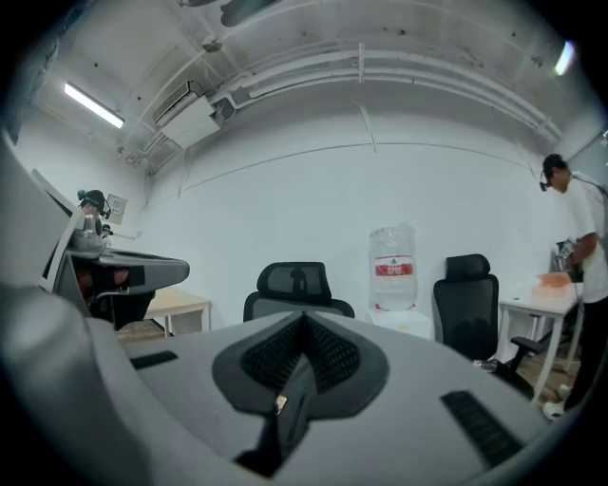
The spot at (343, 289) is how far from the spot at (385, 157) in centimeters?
103.4 centimetres
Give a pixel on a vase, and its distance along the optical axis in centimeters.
I can't see the vase here.
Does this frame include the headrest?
Yes
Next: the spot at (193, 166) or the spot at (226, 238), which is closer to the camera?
The spot at (226, 238)
